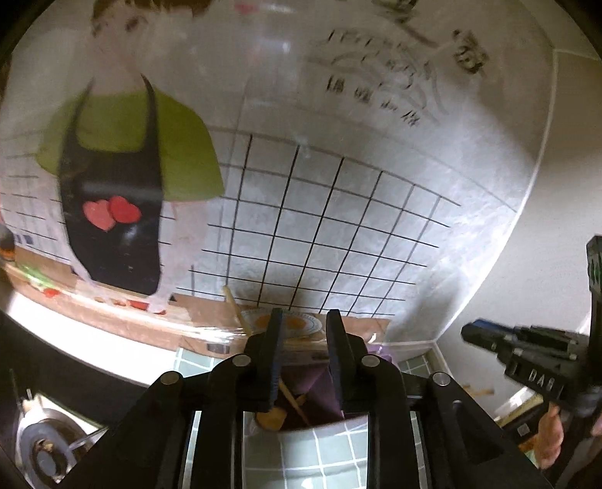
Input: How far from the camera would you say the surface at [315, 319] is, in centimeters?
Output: Approx. 30.5 centimeters.
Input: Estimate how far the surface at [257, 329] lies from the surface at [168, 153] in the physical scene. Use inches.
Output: Approx. 9.4 inches.
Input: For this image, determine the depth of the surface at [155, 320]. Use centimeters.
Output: Approx. 27.6 centimeters.
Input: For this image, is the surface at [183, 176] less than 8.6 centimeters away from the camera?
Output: No.
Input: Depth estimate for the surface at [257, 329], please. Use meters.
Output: Approx. 0.299 meters.
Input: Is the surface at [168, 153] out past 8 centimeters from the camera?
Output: Yes.
